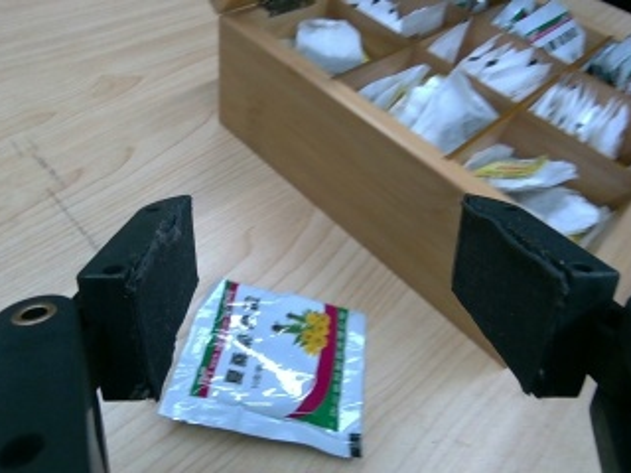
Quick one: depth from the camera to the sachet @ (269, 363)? Approx. 0.186 meters.
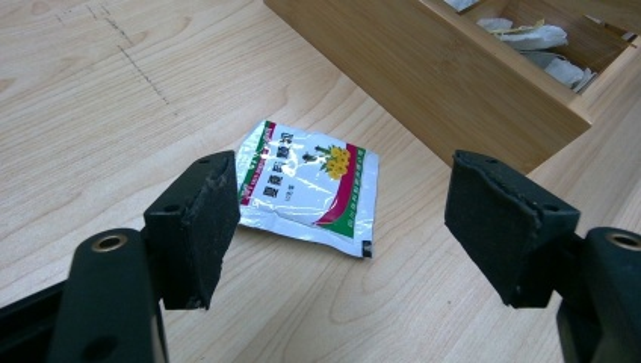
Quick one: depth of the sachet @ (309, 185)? Approx. 0.176 meters.
